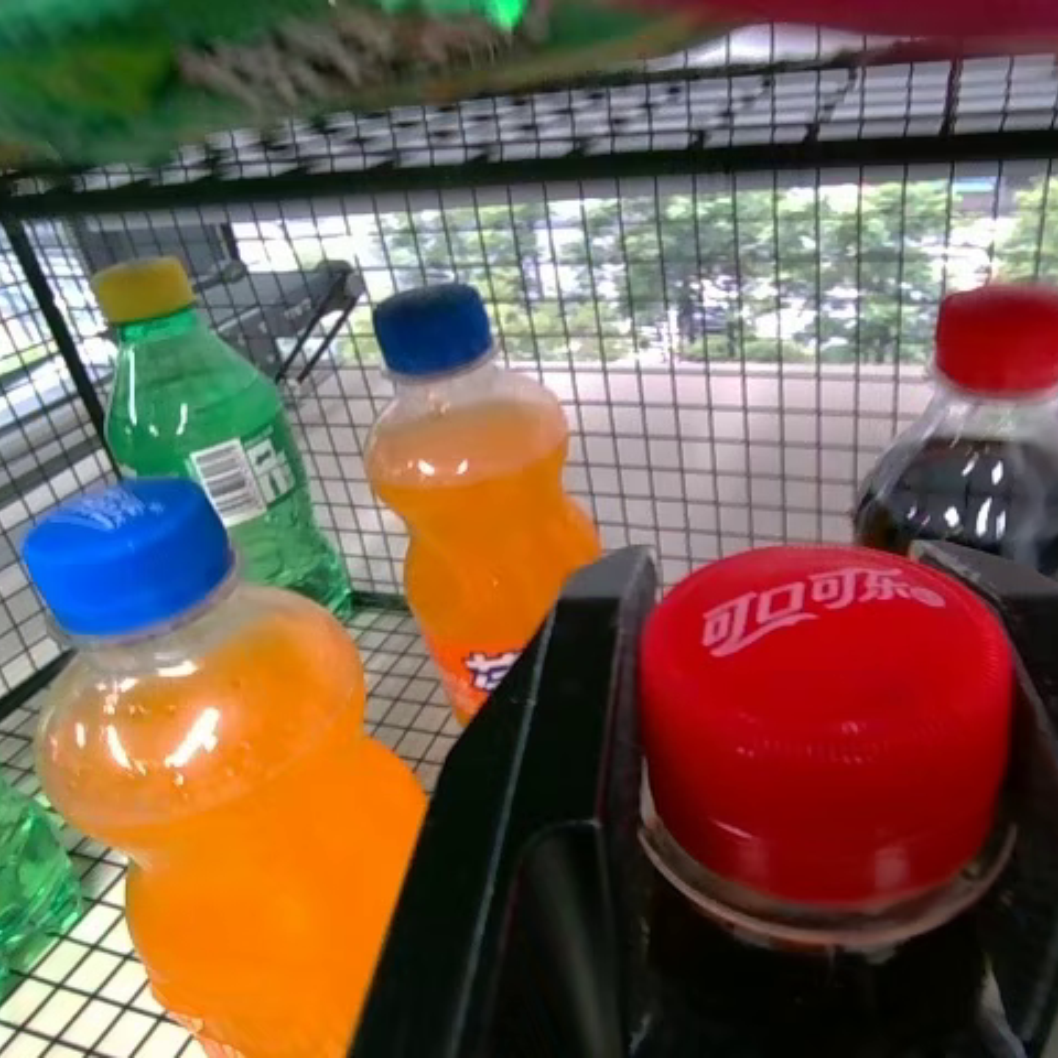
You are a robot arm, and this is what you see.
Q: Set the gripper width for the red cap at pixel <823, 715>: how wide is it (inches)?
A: 1.1 in
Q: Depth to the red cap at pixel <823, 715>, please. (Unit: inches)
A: 2.6 in
